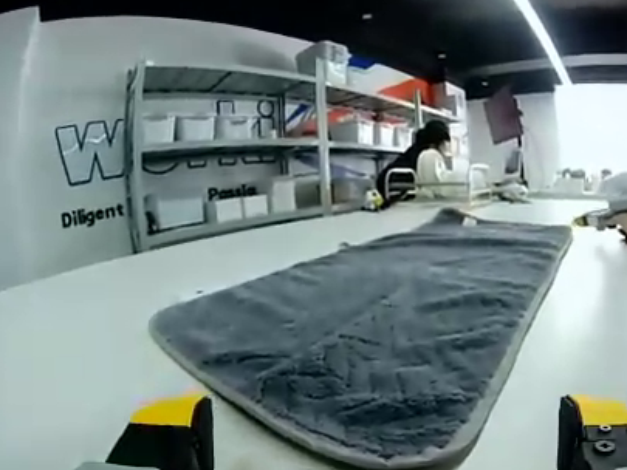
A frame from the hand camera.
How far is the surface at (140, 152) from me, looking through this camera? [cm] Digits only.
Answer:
178.7
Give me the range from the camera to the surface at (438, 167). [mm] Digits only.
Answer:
1358
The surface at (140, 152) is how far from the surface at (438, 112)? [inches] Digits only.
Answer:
150.5
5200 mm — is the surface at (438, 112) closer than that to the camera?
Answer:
Yes.
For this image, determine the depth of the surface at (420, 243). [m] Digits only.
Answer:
0.539
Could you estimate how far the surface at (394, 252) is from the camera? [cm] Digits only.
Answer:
49.4
